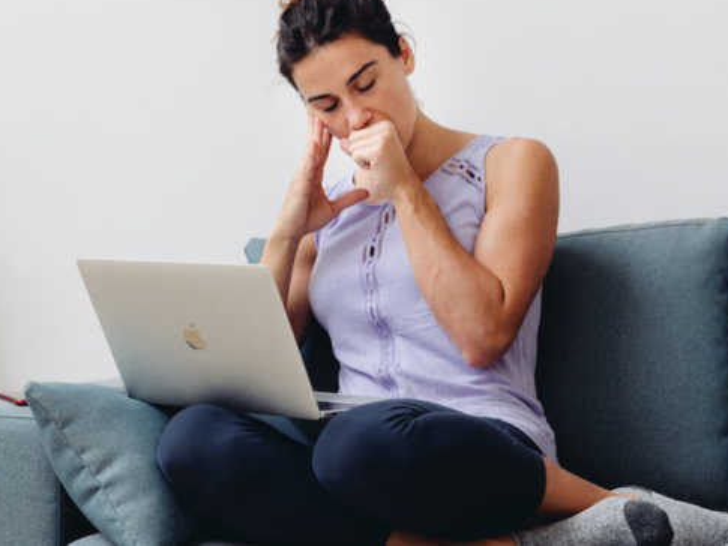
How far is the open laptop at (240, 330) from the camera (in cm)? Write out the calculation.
Edges: (78, 261), (368, 402)
Real size: about 41.2 cm
Size in the image = sqrt((368 - 78)^2 + (402 - 261)^2) = 322 px
Focal length: about 1030 px
Depth = focal length * real size / size in the image = 1030 * 41.2 / 322 = 131.8 cm
